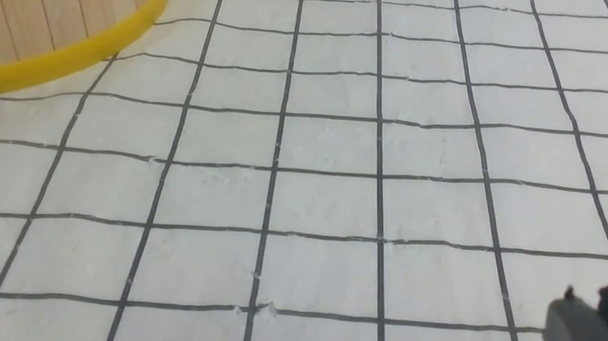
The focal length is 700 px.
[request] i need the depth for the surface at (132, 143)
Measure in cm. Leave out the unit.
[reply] 32.8
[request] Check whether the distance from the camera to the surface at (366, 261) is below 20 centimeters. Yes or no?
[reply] no
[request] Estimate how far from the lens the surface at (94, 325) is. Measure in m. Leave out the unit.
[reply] 0.254
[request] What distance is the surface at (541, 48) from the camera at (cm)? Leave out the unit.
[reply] 40.1
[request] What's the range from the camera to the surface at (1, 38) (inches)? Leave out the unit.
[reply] 13.5
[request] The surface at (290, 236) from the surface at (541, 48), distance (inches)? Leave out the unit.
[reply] 8.1
